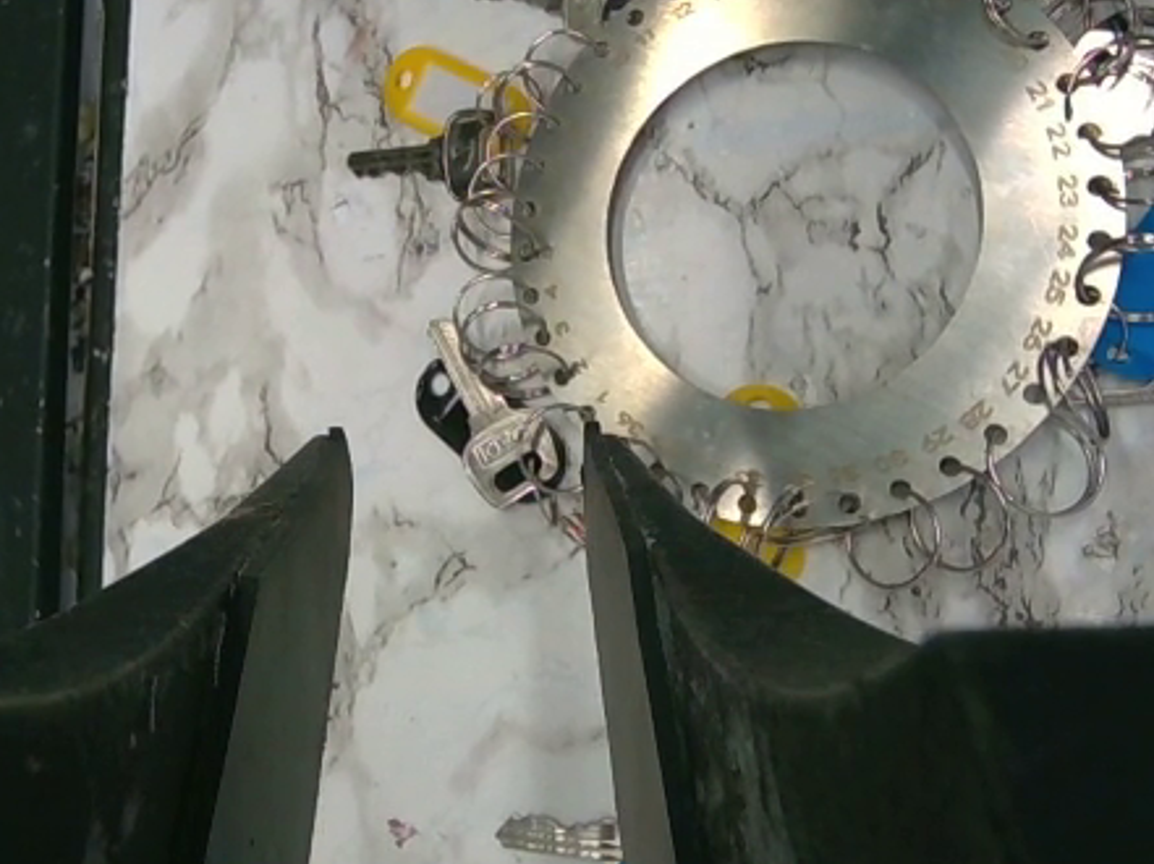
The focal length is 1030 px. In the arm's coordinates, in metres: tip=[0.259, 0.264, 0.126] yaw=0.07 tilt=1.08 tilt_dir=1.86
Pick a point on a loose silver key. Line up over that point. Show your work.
Loose silver key: pixel (550, 833)
Going straight down, the gripper lands at: (660, 468)
Error right in the picture ≈ -0.031 m
Error up in the picture ≈ -0.089 m
Picture right, in the arm's axes = (cos(yaw), sin(yaw)) = (cos(0.07), sin(0.07)) = (0.998, 0.070)
Picture up, in the arm's axes = (-sin(yaw), cos(yaw)) = (-0.070, 0.998)
Move = error right × picture right + error up × picture up = -0.031 × (0.998, 0.070) + (-0.089) × (-0.070, 0.998) = (-0.025, -0.091) m
Target = tip + move = (0.259, 0.264) + (-0.025, -0.091) = (0.234, 0.173) m
Length of the move = √((-0.025)² + (-0.091)²) = 0.094 m
Lined up already (within 0.02 m)? 0.094 ≥ 0.02, so no
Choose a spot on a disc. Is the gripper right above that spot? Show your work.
Disc: pixel (566, 187)
Going straight down, the gripper lands at: (660, 468)
Error right in the picture ≈ -0.020 m
Error up in the picture ≈ 0.072 m
Picture right, in the arm's axes = (cos(yaw), sin(yaw)) = (cos(0.07), sin(0.07)) = (0.998, 0.070)
Picture up, in the arm's axes = (-sin(yaw), cos(yaw)) = (-0.070, 0.998)
Move = error right × picture right + error up × picture up = -0.020 × (0.998, 0.070) + 0.072 × (-0.070, 0.998) = (-0.025, 0.070) m
Target = tip + move = (0.259, 0.264) + (-0.025, 0.070) = (0.234, 0.334) m
Length of the move = √((-0.025)² + 0.070²) = 0.074 m
Lined up (within 0.02 m)? 0.074 ≥ 0.02, so no
